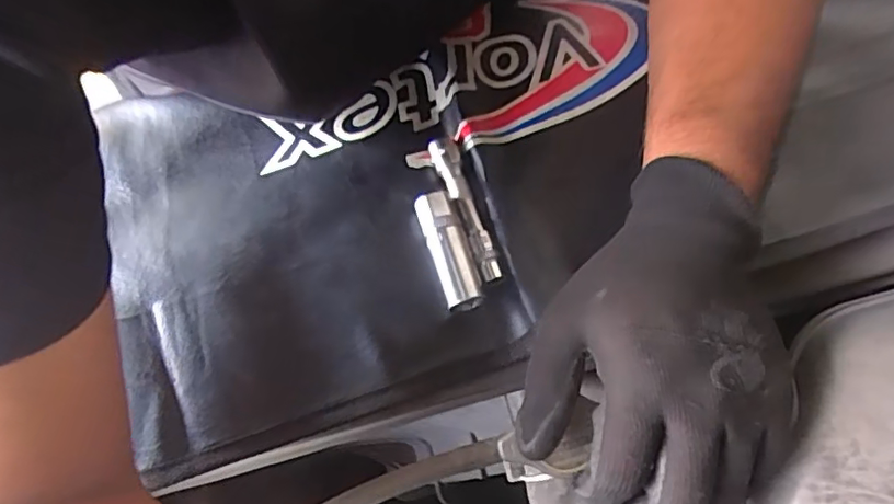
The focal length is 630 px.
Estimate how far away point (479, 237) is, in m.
0.354
